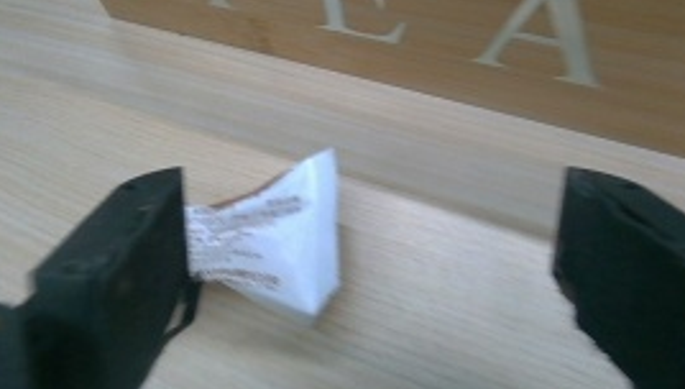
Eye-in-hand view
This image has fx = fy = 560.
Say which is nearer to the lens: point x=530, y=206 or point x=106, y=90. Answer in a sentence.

In this photo, of point x=530, y=206 and point x=106, y=90, the one closer to the camera is point x=530, y=206.

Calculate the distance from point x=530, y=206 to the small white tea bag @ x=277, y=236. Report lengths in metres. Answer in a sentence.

Between point x=530, y=206 and the small white tea bag @ x=277, y=236, the distance is 0.068 meters.

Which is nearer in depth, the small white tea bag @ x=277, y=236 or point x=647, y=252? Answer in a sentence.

Weighing the small white tea bag @ x=277, y=236 against point x=647, y=252 for camera distance, the nearer is point x=647, y=252.

